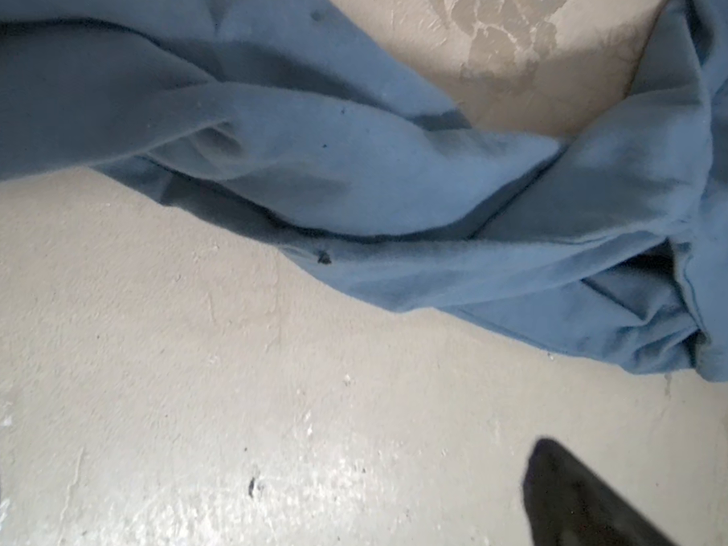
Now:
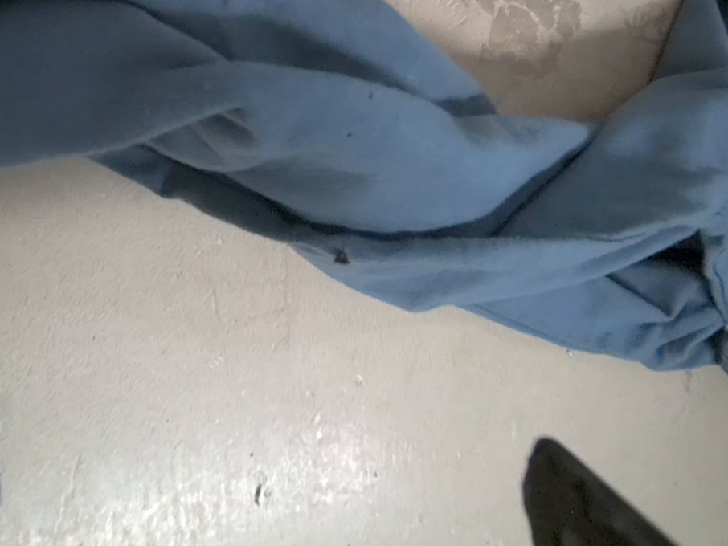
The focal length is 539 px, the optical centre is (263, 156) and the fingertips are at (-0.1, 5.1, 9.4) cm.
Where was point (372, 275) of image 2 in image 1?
[355, 276]
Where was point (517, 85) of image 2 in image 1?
[496, 102]
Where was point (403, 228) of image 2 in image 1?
[381, 232]
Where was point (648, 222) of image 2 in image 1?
[608, 227]
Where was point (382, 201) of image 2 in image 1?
[359, 207]
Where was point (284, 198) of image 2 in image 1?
[271, 203]
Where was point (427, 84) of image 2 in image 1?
[400, 101]
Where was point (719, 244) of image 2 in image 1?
[687, 251]
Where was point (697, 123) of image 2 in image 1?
[662, 136]
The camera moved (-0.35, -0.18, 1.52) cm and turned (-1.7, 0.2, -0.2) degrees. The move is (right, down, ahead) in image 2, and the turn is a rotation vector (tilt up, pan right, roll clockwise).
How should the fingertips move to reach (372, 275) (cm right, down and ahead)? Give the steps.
Same point in image 1: (355, 276)
Lens distortion: small
Without the rotation = (355, 276) rotated by (1.7, -0.2, 0.2) degrees = (352, 260)
Parallax in x = 352 − 372 = -20 px
Pixels from centre = 352 − 263 = 89 px
Depth = (focal length × move right − pixels from centre × move ahead) / parallax = (539 × (-0.35) − 89 × 1.52) / (-20) = (-188.65 − 135.28) / (-20) = -323.93 / (-20) = 16.2 cm
Right of the camera ≈ 3.3 cm
Down from the camera ≈ 3.3 cm
Offset = (right, down, depth) − fingertips = (3.3, 3.3, 16.2) − (-0.1, 5.1, 9.4) = (3.4, -1.8, 6.8) cm
Between the fingers? no
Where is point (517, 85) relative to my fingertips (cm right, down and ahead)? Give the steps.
Same point in image 1: (496, 102)
Lens distortion: small
Without the rotation = (496, 102) rotated by (1.7, -0.2, 0.2) degrees = (495, 87)
Parallax in x = 495 − 517 = -22 px
Pixels from centre = 495 − 263 = 232 px
Depth = (focal length × move right − pixels from centre × move ahead) / parallax = (539 × (-0.35) − 232 × 1.52) / (-22) = (-188.65 − 352.64) / (-22) = -541.29 / (-22) = 24.6 cm
Right of the camera ≈ 11.6 cm
Down from the camera ≈ -3.0 cm
Offset = (right, down, depth) − fingertips = (11.6, -3.0, 24.6) − (-0.1, 5.1, 9.4) = (11.7, -8.1, 15.2) cm
Between the fingers? no
